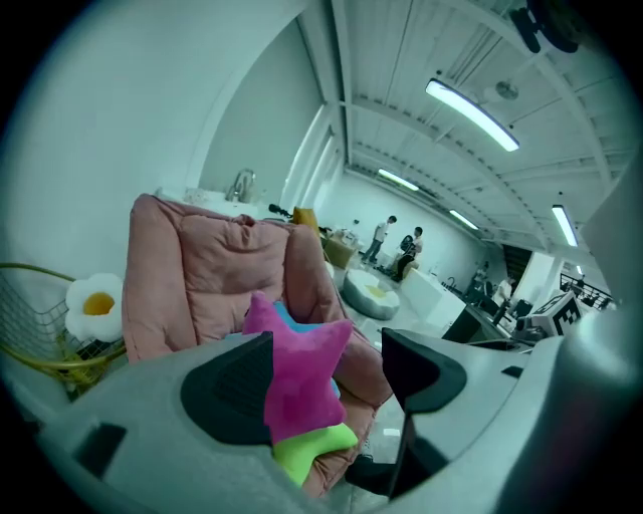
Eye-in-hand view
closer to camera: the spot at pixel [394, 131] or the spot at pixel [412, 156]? spot at pixel [394, 131]
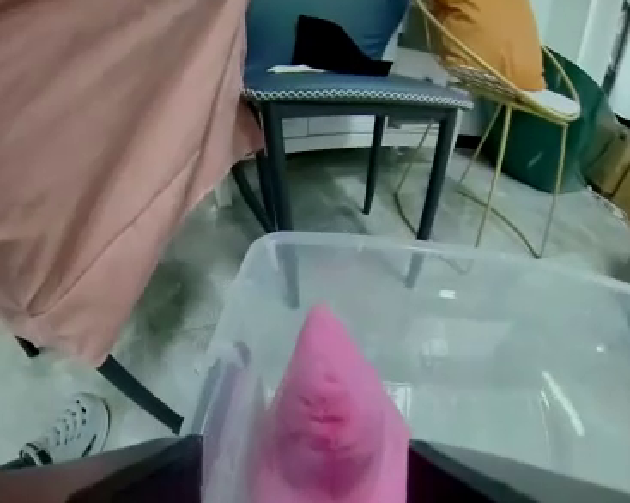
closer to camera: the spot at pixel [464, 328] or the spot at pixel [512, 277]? spot at pixel [512, 277]
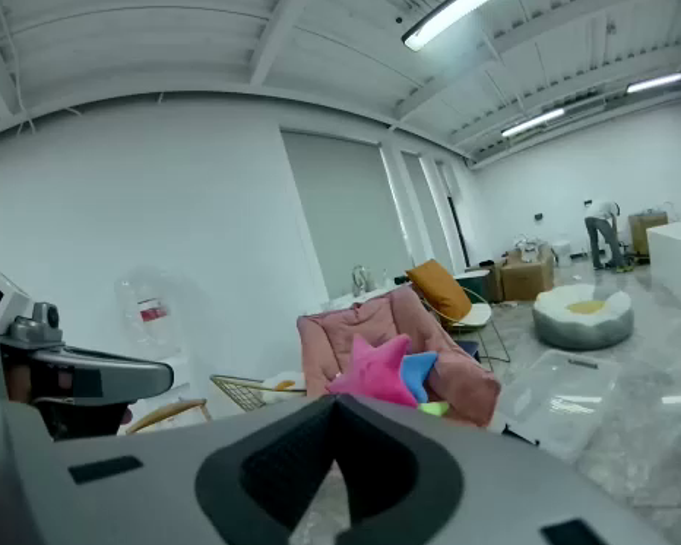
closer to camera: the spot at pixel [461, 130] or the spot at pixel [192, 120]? spot at pixel [192, 120]
